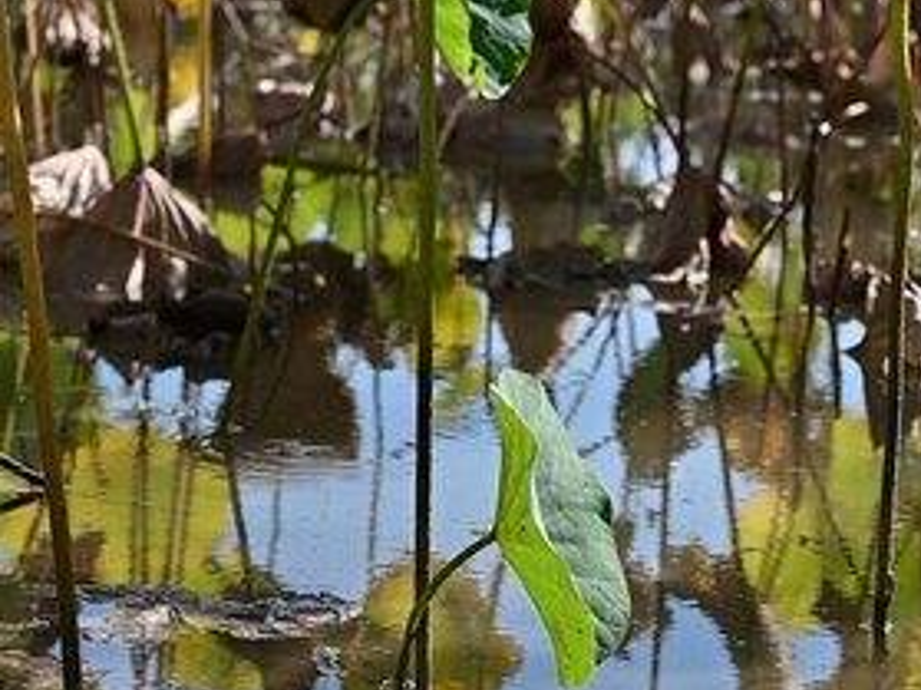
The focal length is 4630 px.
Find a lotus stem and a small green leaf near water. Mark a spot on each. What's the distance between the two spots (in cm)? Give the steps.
Lotus stem: at (430, 57), depth ≈ 273.9 cm
Small green leaf near water: at (556, 529), depth ≈ 261.4 cm
Gap across the image ≈ 26.7 cm
Depth gap = 273.9 - 261.4 = 12.5 cm
Distance = √(gap across the image² + depth gap²) = √(26.7² + 12.5²) = 29.5 cm
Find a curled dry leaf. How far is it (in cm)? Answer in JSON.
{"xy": [140, 245], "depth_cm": 390.9}
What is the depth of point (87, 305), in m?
3.975
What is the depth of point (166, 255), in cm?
393.2
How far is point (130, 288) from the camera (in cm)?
390.6
